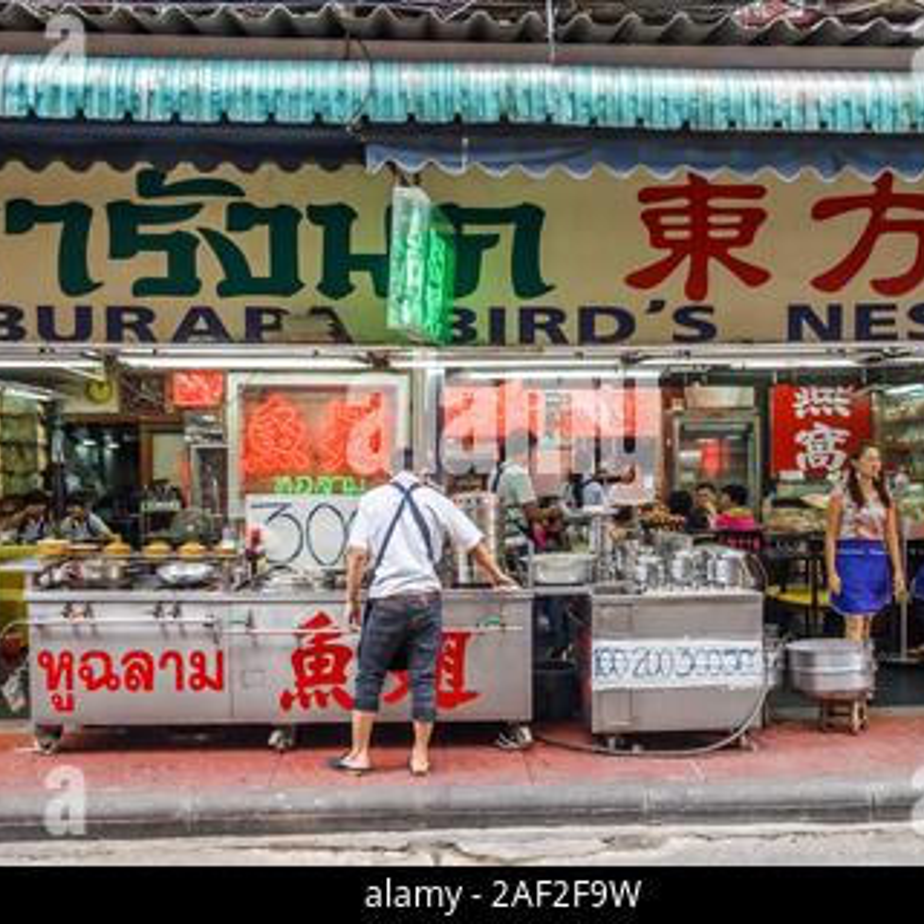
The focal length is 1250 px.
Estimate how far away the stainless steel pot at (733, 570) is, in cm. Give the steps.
Opposite edges: (707, 568), (754, 568)
Real span ≈ 30.6 cm
Span in the image = 754 − 707 = 47 px
Depth = focal length × real span ÷ span in the image = 1250 × 30.6 ÷ 47 = 813.8 cm
